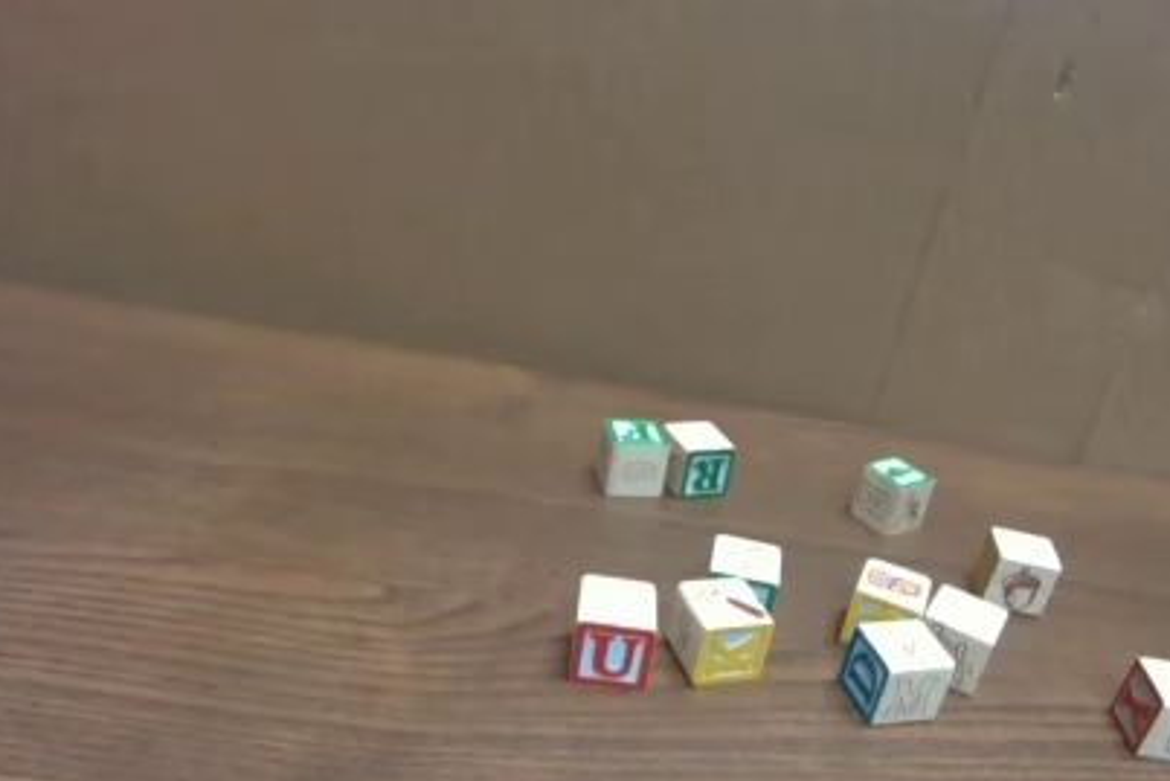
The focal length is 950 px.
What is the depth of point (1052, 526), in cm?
55.1
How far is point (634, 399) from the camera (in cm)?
60.0
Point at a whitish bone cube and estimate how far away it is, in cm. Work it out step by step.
Pixel: (1020, 567)
Edges: (983, 556), (1056, 585)
Size in pixels = sqrt((1056 - 983)^2 + (585 - 556)^2) = 79 px
Real size: about 3.6 cm
Distance from the camera = focal length * real size / size in pixels = 950 * 3.6 / 79 = 43.3 cm
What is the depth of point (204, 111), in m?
0.55
